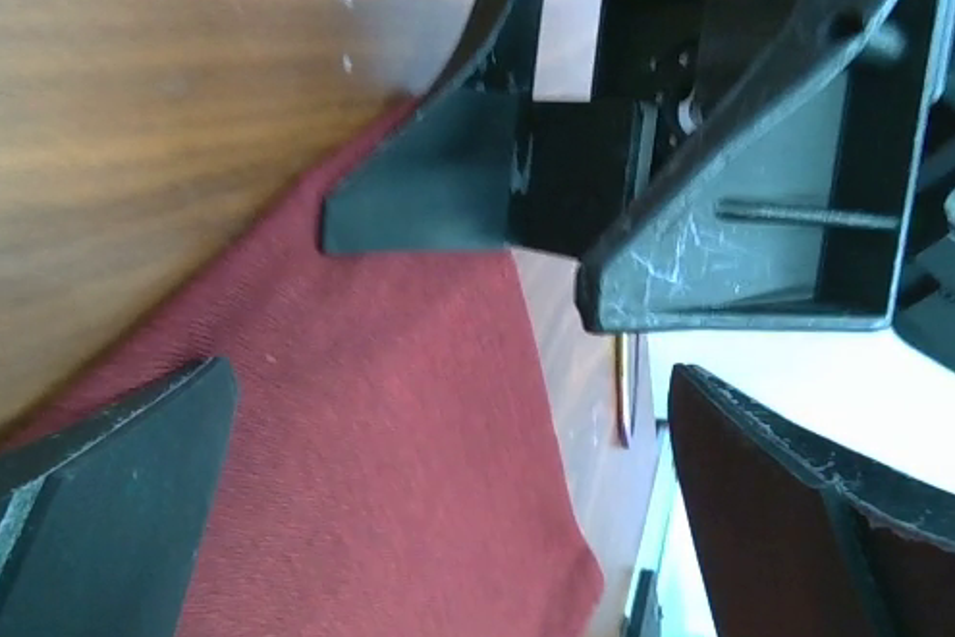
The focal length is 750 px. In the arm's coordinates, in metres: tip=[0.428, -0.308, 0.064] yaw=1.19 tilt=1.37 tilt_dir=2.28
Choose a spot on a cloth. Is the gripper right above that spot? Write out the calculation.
Cloth: pixel (396, 562)
Spot straight below the gripper: (233, 382)
Gap right in the picture ~ 0.082 m
Gap up in the picture ~ -0.052 m
Picture right, in the arm's axes = (cos(yaw), sin(yaw)) = (cos(1.19), sin(1.19)) = (0.372, 0.928)
Picture up, in the arm's axes = (-sin(yaw), cos(yaw)) = (-0.928, 0.372)
Move = gap right * picture right + gap up * picture up = 0.082 * (0.372, 0.928) + (-0.052) * (-0.928, 0.372) = (0.079, 0.057) m
Goal = tip + move = (0.428, -0.308) + (0.079, 0.057) = (0.507, -0.251) m
Length of the move = sqrt(0.079**2 + 0.057**2) = 0.097 m
Lined up (within 0.02 m)? 0.097 >= 0.02, so no
